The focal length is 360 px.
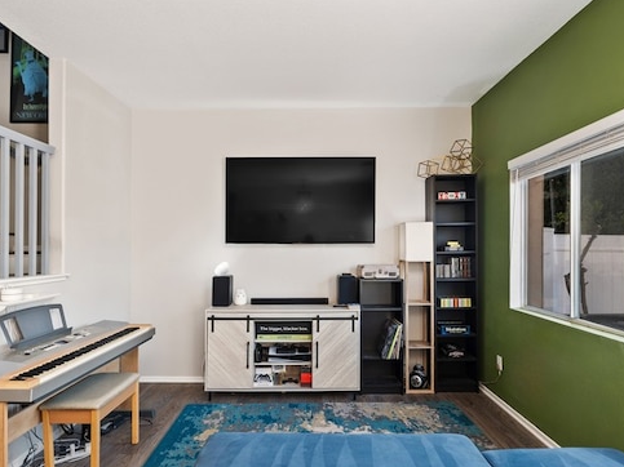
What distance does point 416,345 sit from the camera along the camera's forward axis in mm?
3257

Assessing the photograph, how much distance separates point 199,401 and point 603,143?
3.35m

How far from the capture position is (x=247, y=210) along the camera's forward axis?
3.51 m

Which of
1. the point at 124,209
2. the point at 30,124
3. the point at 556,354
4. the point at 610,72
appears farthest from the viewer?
the point at 124,209

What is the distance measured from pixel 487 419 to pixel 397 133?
2612 millimetres

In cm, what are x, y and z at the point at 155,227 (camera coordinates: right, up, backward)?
(-155, 5, -355)

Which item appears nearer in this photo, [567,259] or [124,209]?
[567,259]

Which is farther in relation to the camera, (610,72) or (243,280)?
(243,280)

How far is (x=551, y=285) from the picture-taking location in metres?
2.59

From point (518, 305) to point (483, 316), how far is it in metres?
0.47

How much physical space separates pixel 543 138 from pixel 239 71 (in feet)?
7.36

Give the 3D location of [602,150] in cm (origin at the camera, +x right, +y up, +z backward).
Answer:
(160, 45, -206)

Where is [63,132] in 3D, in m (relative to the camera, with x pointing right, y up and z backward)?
(-1.78, 0.72, -2.57)

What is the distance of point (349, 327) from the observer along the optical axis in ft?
10.3

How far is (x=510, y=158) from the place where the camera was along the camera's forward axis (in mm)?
2933

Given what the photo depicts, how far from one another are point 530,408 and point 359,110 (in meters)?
2.89

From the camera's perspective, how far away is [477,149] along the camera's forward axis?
3537 mm

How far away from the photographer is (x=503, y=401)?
115 inches

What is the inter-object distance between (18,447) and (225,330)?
1.49 meters

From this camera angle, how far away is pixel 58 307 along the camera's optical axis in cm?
235

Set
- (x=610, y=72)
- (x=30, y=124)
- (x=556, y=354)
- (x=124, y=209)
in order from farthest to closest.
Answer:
(x=124, y=209) → (x=30, y=124) → (x=556, y=354) → (x=610, y=72)

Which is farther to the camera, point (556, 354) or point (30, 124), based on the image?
point (30, 124)

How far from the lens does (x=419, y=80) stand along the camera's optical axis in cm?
305
